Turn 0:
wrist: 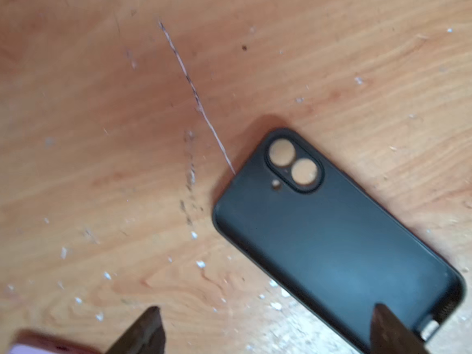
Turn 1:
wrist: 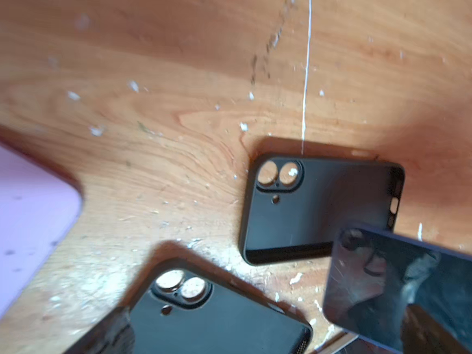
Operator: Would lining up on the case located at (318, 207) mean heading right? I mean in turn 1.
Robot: Yes.
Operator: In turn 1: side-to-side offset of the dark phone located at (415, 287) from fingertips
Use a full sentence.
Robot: The left-right offset of the dark phone located at (415, 287) with respect to the end effector is 9.7 cm right.
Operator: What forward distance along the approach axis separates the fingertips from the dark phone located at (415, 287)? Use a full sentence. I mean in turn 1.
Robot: In the gripper's forward direction, the gap from the tips to the dark phone located at (415, 287) measures 5.9 cm.
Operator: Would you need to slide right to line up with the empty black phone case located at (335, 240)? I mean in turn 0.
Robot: Yes.
